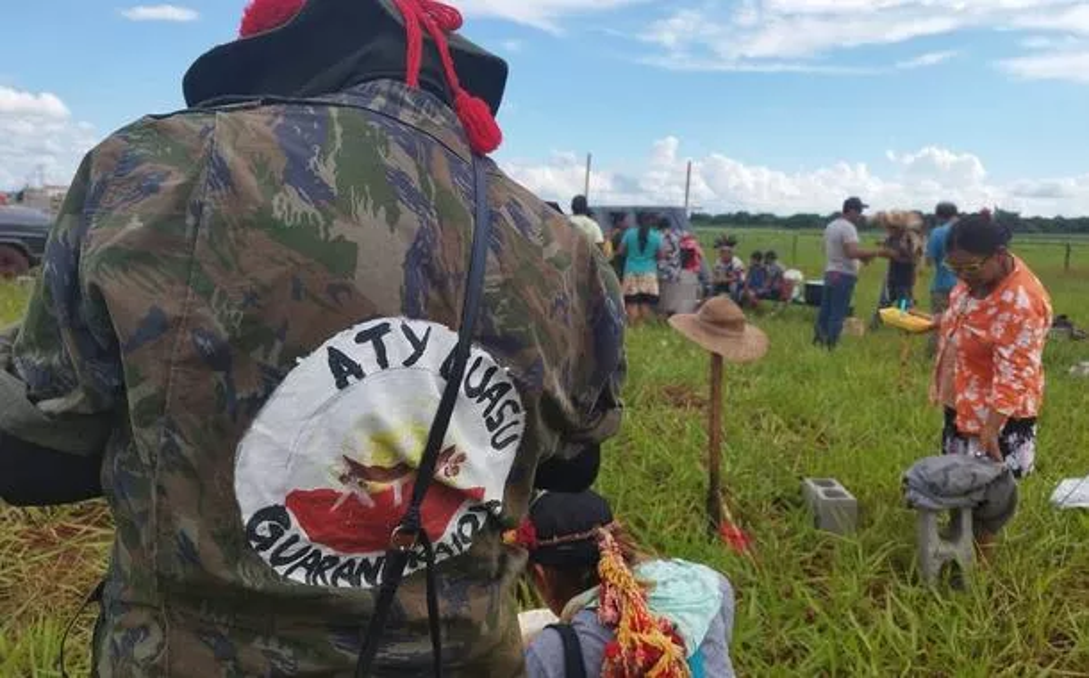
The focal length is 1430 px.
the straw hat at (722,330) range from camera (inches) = 187.2
